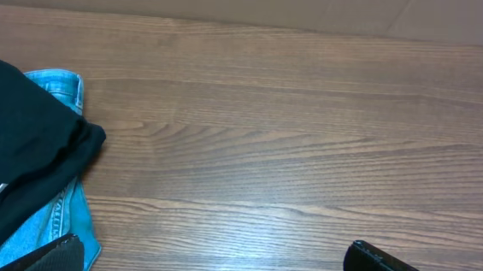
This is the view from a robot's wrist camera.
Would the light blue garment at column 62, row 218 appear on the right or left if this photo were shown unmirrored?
Left
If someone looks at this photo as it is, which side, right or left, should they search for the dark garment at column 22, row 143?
Left
